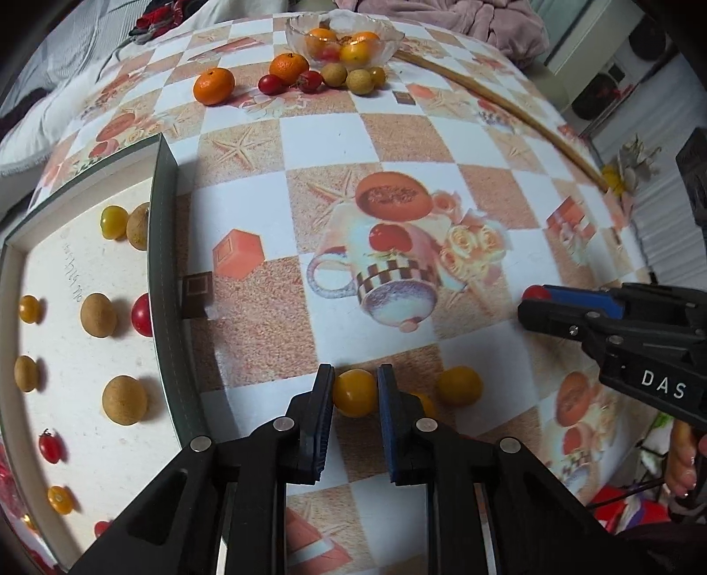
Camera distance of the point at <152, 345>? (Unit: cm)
I'd estimate 11.5 cm.
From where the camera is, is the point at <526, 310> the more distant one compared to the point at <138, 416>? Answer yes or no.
yes
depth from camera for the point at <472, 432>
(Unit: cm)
Estimated at 13.5 cm.
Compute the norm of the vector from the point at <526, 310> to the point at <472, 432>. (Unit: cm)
My estimate is 7.6 cm.
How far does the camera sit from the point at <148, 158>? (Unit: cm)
Close to 12.9 cm.
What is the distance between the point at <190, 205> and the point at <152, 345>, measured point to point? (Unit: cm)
My estimate is 9.0 cm.
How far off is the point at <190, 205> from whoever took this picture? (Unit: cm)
Roughly 14.4 cm.
